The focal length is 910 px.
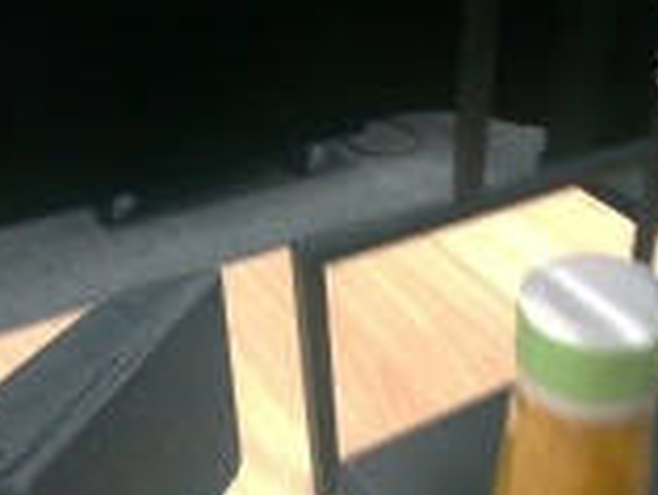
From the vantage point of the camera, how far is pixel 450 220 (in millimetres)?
396

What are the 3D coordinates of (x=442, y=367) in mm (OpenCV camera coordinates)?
(66, 69, 522)

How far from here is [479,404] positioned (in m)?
0.466

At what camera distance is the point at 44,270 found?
168.6 cm

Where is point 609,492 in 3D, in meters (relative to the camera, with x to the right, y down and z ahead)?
(0.107, 0.095, 0.336)

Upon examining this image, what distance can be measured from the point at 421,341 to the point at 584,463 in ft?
0.723

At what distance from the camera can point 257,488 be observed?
0.448 metres

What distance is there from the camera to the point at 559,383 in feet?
1.023

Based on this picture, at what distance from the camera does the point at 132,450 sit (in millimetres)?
80

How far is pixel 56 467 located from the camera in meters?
0.070

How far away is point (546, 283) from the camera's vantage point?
0.318m

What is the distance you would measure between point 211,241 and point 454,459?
135.2 centimetres

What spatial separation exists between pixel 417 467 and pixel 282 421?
0.087 m

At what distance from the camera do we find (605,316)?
30.5 cm

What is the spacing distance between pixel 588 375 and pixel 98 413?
25.5cm

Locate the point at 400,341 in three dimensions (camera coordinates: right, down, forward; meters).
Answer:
(0.044, 0.056, 0.546)
